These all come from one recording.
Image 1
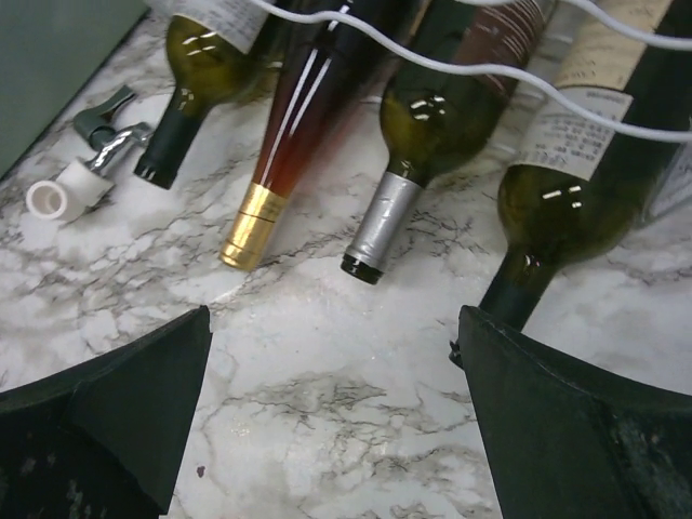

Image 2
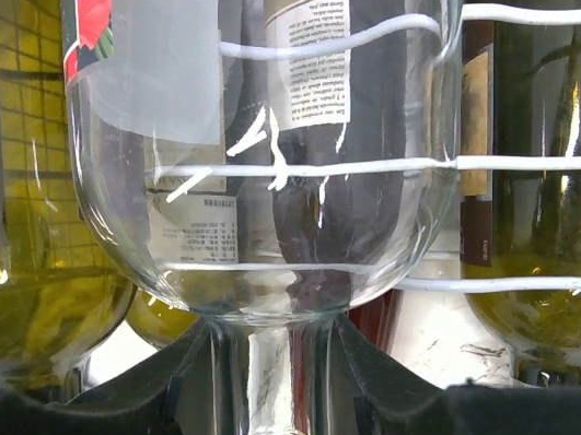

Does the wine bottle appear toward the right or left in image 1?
right
